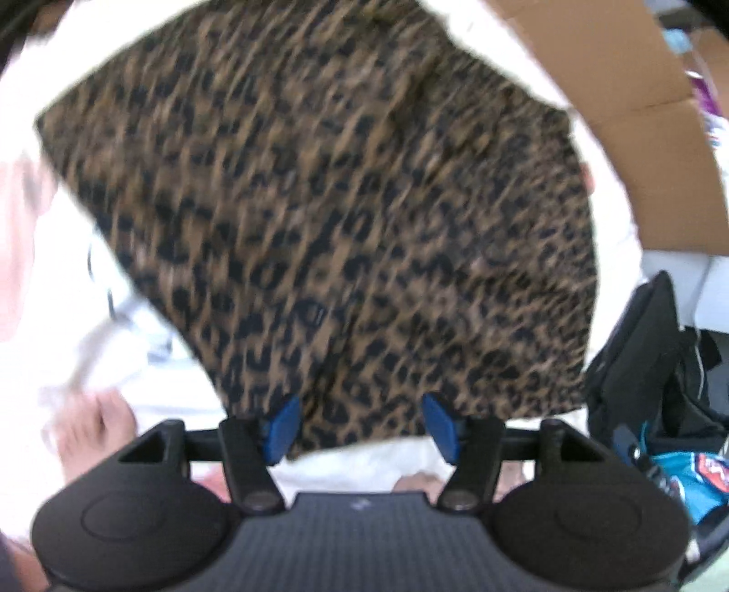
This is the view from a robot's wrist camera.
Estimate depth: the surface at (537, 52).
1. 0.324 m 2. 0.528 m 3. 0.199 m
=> 1
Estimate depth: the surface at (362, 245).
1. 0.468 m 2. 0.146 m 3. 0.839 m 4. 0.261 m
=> 4
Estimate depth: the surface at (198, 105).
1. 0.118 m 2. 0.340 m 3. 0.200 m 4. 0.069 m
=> 3
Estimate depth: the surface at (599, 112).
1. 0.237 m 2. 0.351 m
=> 2
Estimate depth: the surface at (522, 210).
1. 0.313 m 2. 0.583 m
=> 1
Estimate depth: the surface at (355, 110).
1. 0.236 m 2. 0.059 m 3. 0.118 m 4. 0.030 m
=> 1
